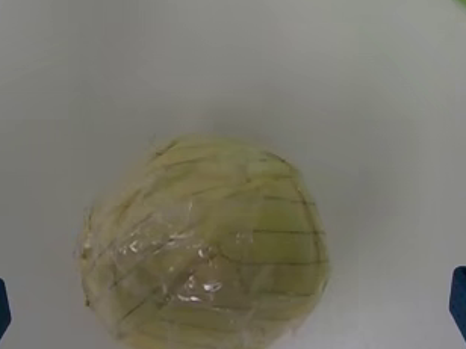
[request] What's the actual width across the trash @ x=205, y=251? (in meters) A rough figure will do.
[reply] 0.06 m.
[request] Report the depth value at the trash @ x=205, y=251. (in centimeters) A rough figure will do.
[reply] 14 cm.
